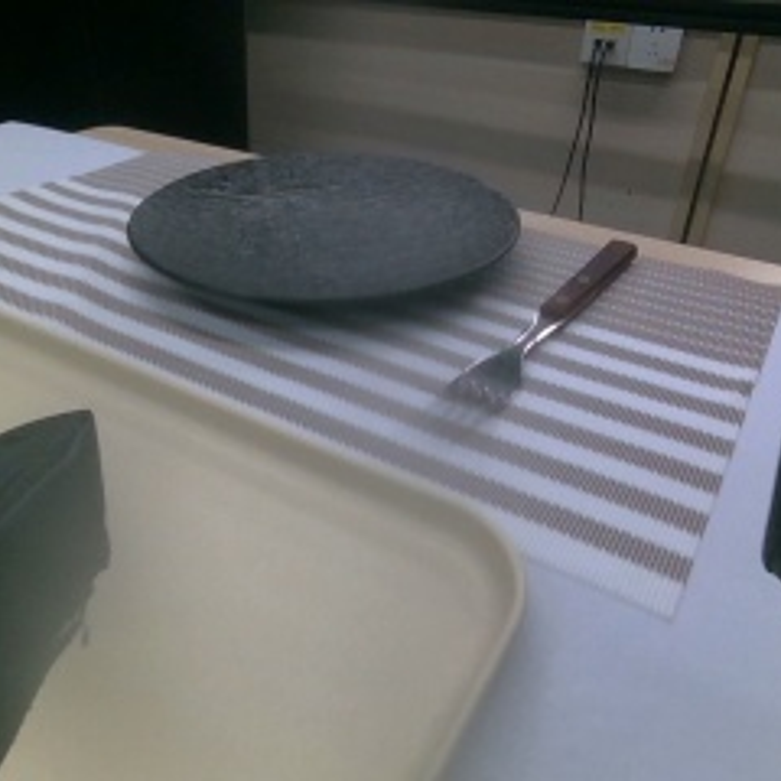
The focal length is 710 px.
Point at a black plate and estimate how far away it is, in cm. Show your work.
Location: (291, 229)
Opposite edges: (128, 227), (519, 227)
Span in pixels = 519 − 128 = 391 px
Actual span ≈ 20.1 cm
Distance = focal length × actual span / span in pixels = 710 × 20.1 / 391 = 36.5 cm
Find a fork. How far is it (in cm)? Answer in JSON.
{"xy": [483, 385], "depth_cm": 28.4}
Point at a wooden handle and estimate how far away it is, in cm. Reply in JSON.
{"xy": [580, 291], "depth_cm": 33.5}
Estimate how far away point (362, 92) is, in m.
1.55
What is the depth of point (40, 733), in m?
0.16
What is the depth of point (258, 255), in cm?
36.6
